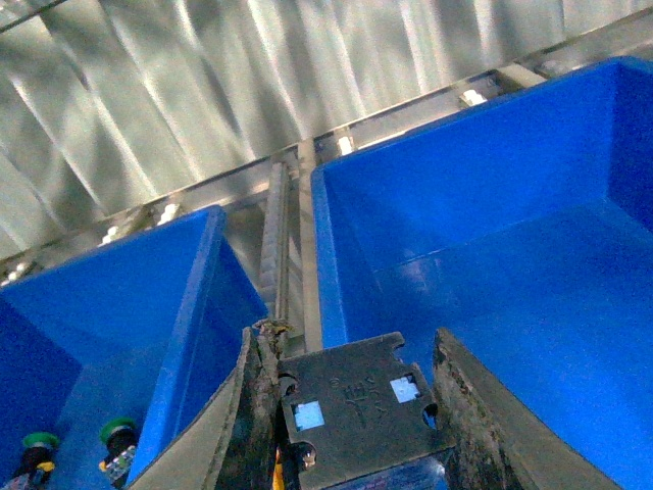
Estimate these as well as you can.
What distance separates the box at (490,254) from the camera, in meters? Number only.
0.51
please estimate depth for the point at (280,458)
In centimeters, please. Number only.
8
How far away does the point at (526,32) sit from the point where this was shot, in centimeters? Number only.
88
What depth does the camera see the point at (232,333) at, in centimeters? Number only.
41
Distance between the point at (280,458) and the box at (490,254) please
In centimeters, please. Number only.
48
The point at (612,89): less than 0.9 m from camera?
Yes
